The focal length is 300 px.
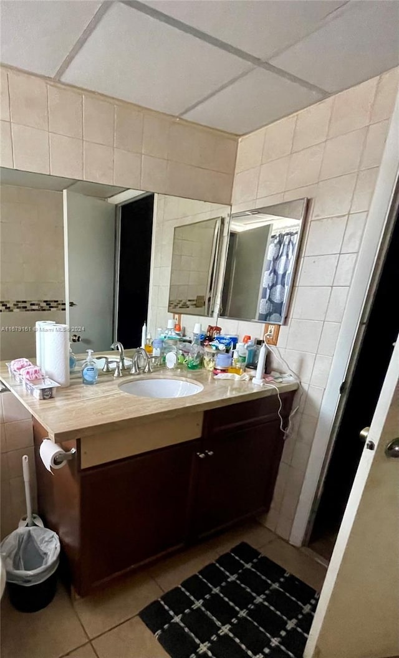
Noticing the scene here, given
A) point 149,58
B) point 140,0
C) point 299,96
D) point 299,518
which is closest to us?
point 140,0

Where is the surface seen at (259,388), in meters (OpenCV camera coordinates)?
(0.29, 0.28, 1.43)

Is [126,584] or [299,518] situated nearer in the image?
[126,584]

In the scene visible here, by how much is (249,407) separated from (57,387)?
0.84 meters

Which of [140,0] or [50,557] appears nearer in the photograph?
[140,0]

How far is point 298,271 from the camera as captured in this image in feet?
4.95

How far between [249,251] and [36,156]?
3.70 ft

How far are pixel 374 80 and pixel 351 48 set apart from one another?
0.75 ft

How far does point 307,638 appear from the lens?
1.10 metres

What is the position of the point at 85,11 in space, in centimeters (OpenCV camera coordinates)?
(-34, -95, 90)

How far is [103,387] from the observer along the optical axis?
1.30 metres

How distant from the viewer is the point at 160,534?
1.29 metres

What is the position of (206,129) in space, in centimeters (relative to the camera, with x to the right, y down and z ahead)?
(4, -107, 162)

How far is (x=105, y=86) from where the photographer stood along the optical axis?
4.16 feet

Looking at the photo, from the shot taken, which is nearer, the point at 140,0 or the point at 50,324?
the point at 140,0

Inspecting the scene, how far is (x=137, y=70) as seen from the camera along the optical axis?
1159 millimetres

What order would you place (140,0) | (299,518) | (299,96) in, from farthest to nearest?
1. (299,518)
2. (299,96)
3. (140,0)

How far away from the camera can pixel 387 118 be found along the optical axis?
117 centimetres

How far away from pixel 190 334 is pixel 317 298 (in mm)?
776

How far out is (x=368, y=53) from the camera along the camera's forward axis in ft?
3.42

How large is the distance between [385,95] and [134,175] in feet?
3.59

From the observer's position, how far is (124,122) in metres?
1.40

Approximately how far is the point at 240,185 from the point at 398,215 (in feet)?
2.89
